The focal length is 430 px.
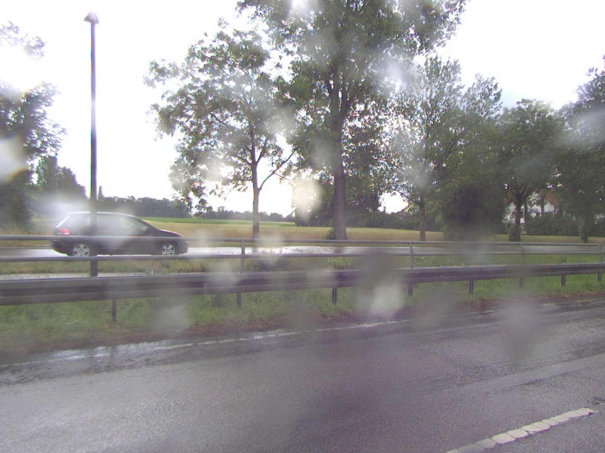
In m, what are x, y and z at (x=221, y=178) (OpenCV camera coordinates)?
(-4.39, -2.52, 23.71)

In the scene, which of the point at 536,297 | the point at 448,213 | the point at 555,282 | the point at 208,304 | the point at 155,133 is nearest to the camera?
the point at 208,304

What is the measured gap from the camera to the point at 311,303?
7.70 m

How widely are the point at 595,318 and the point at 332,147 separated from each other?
2239cm

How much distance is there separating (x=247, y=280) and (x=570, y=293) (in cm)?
840

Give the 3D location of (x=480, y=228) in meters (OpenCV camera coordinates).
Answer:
(15.58, 0.19, 37.30)

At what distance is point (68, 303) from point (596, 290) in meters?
12.2

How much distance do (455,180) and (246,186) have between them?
59.7 feet

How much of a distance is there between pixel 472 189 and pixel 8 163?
38514 mm

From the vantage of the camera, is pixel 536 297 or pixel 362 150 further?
pixel 362 150

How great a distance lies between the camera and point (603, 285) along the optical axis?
11.9 meters

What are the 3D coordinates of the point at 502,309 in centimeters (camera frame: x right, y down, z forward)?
(387, 154, 822)

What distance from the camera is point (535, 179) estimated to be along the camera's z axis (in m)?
35.3

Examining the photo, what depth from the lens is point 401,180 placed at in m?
31.4

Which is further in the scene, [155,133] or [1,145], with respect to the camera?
[155,133]

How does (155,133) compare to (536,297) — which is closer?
(536,297)

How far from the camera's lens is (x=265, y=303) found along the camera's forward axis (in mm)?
7594

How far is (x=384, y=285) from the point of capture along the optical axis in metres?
10.3

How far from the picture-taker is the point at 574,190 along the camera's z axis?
27742 millimetres

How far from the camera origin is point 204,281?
22.5ft

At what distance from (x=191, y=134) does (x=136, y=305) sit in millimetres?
16170

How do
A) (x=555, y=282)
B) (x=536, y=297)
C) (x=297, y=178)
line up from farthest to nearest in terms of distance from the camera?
(x=297, y=178) → (x=555, y=282) → (x=536, y=297)

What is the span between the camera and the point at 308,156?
86.1 feet
